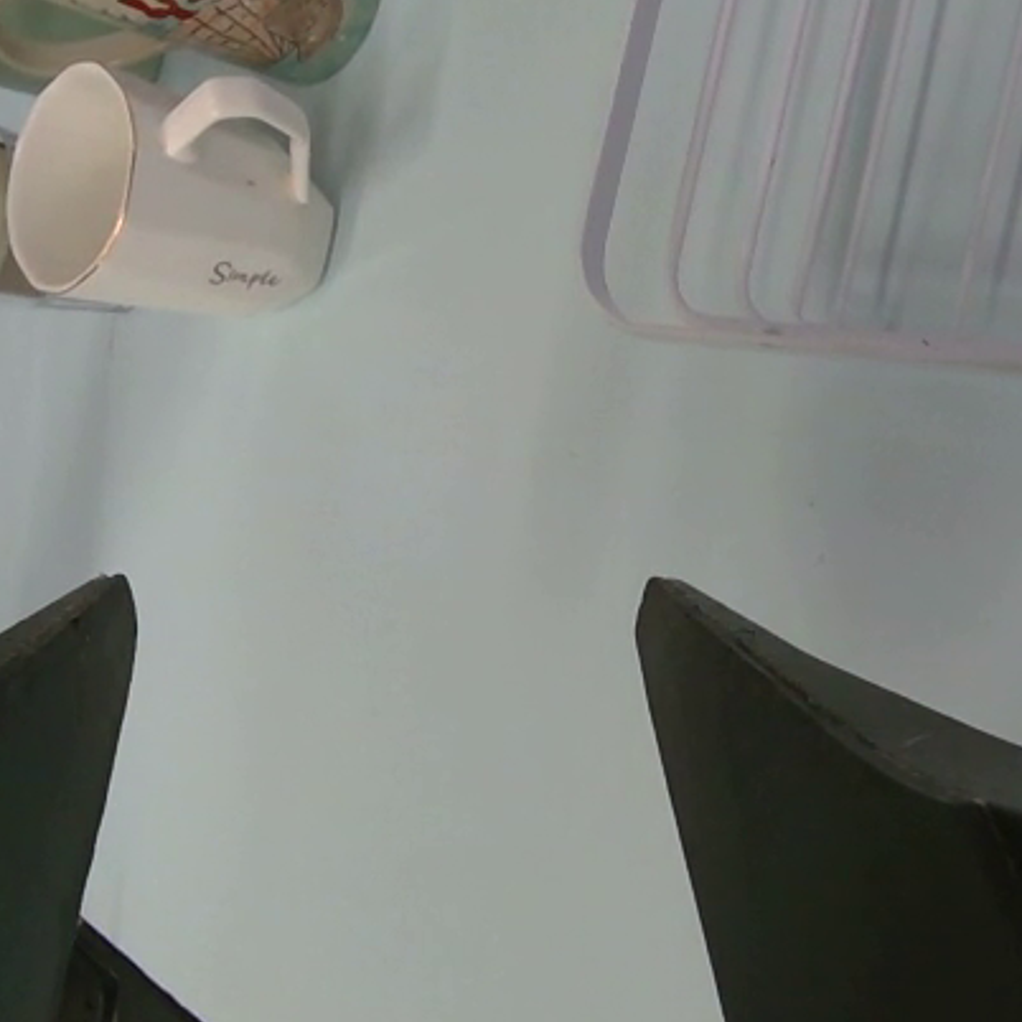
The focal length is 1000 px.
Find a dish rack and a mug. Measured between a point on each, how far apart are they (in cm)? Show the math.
Dish rack: pixel (898, 120), depth ≈ 27.7 cm
Mug: pixel (146, 204), depth ≈ 33.9 cm
Offset across the image ≈ 22.7 cm
Depth offset = 33.9 - 27.7 = 6.2 cm
Straight-line distance = sqrt(offset across the image^2 + depth offset^2) = sqrt(22.7^2 + 6.2^2) = 23.5 cm
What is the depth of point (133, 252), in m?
0.35
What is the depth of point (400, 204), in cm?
40.1
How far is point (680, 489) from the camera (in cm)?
31.8
